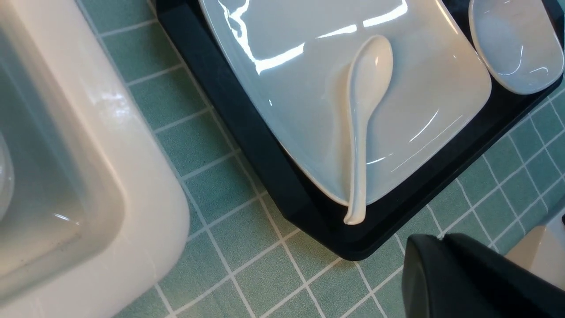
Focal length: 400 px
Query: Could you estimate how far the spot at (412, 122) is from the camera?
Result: 37.4 cm.
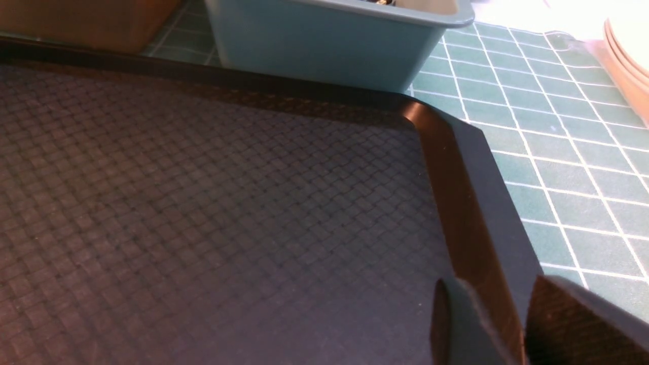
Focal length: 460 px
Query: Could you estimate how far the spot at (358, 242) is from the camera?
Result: 27.0 cm.
